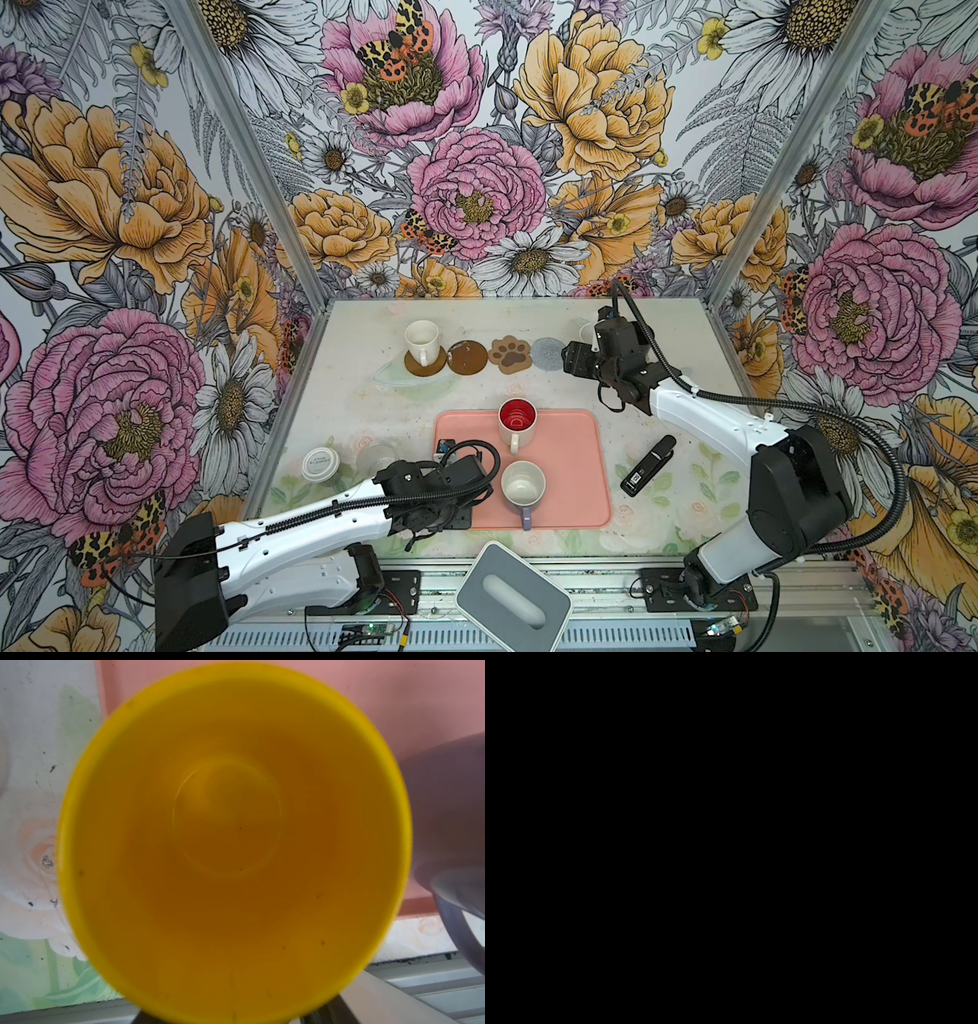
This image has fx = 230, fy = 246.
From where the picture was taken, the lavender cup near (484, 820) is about 8.5 cm away.
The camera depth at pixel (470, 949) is 13.7 cm.
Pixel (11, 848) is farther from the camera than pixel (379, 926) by 8.2 cm.
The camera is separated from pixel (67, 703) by 13.2 cm.
